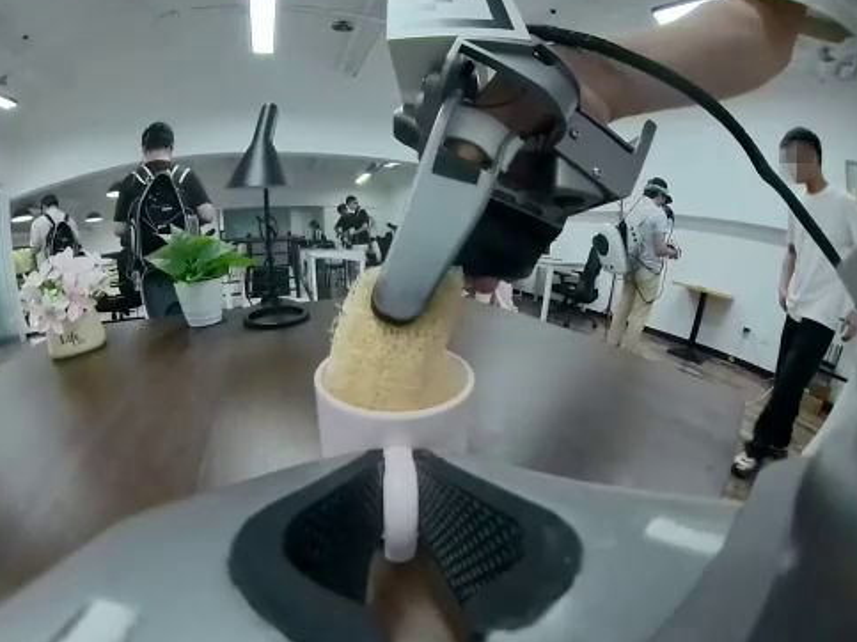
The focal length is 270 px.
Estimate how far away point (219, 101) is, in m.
2.303
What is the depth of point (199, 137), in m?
2.377
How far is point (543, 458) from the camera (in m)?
0.183
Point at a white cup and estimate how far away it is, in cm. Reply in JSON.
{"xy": [348, 428], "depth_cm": 11.1}
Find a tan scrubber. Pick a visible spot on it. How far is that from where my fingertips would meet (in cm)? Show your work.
Where the fingertips would meet: at (411, 442), depth ≈ 11.0 cm
Tan scrubber: at (380, 367), depth ≈ 12.3 cm
Ahead = object depth − fingertip depth = 12.3 − 11.0 = 1.3 cm
Right of the fingertips ≈ -1.4 cm
Down from the fingertips ≈ -3.1 cm
Straight-line distance = √(ahead² + right² + down²) = √(1.3² + (-1.4)² + (-3.1)²) = 3.6 cm
